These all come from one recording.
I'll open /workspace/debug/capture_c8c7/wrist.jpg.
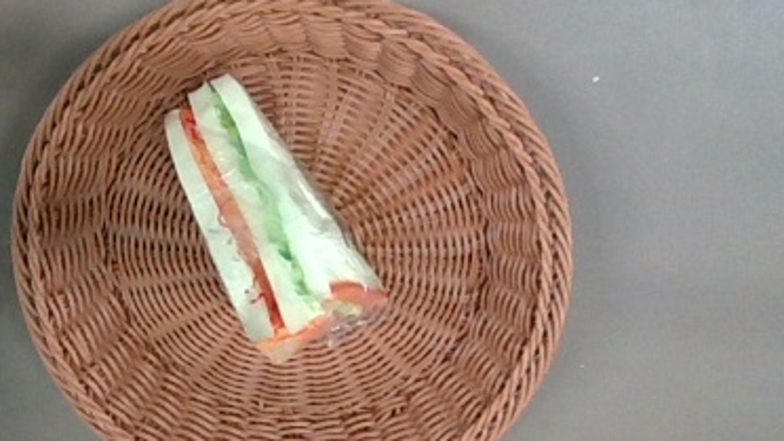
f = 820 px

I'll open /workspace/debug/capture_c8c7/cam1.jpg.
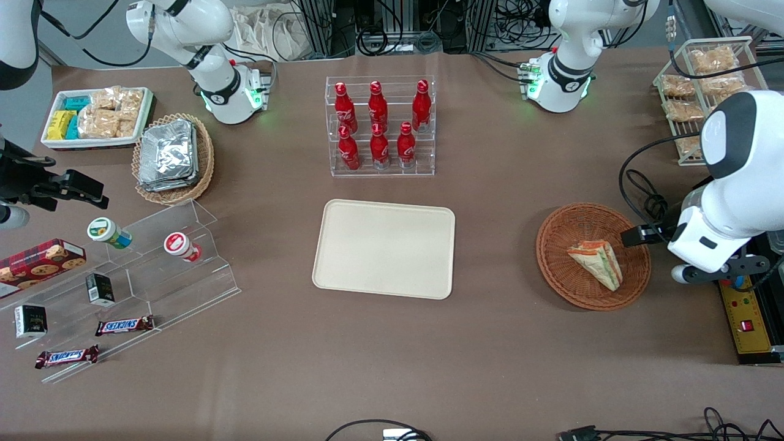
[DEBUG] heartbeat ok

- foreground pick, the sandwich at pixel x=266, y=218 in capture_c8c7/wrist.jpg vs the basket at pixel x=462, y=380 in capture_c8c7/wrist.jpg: the sandwich
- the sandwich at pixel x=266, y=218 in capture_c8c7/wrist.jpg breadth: 60 millimetres
